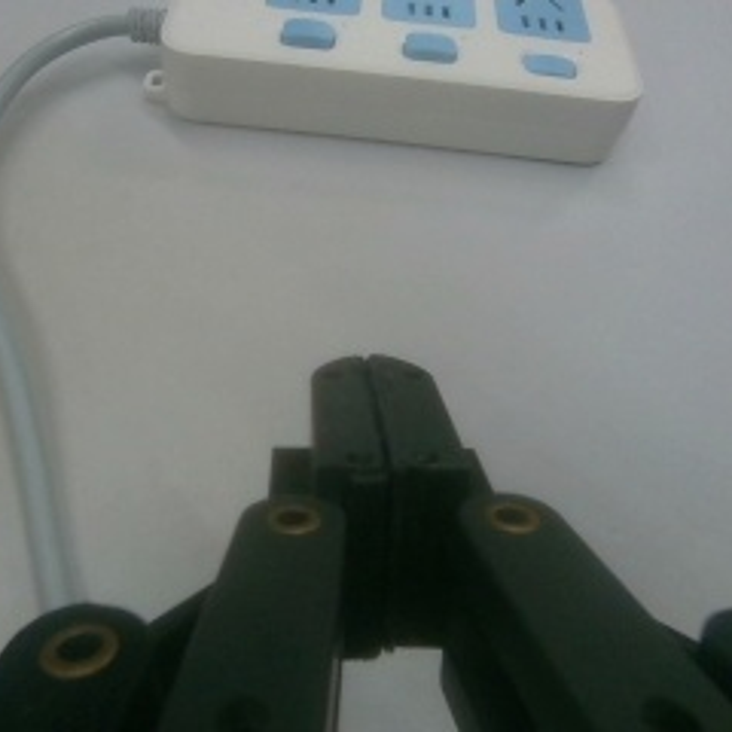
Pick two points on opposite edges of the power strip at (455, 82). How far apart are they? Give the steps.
True span: about 17.6 cm
Edges: (147, 82), (638, 82)
Apparent span = 638 - 147 = 491 px
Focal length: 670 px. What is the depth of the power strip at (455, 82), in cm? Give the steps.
Distance = focal length * true span / apparent span = 670 * 17.6 / 491 = 24.0 cm
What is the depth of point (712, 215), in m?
0.24
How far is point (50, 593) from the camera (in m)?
0.15
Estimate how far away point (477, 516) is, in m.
0.07
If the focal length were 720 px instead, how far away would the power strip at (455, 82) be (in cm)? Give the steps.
Distance = focal length * true span / apparent span = 720 * 17.6 / 491 = 25.8 cm
